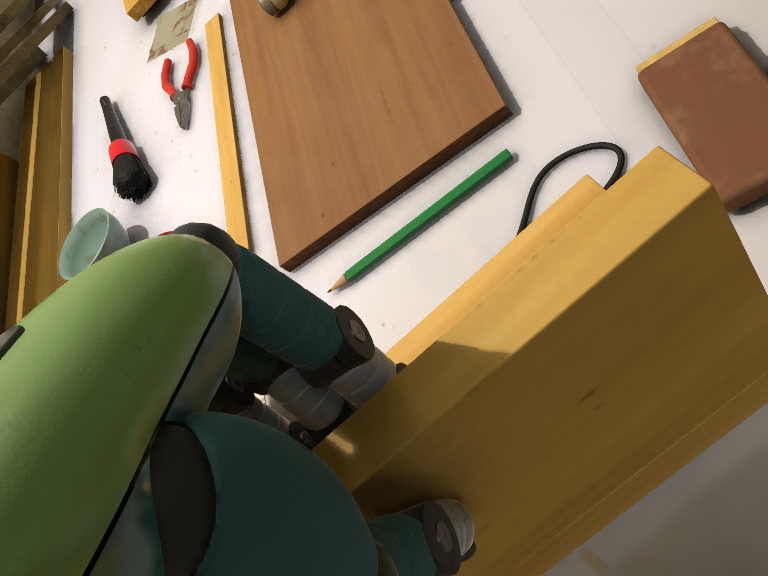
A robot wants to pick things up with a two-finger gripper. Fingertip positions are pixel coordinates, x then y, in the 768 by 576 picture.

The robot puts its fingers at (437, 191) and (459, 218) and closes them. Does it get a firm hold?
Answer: Yes

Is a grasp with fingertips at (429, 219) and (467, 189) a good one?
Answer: No

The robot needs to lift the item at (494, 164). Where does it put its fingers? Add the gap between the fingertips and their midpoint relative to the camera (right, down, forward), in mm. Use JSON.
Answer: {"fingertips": [[411, 212], [425, 242]], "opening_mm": 30, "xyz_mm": [23, -40, 458]}

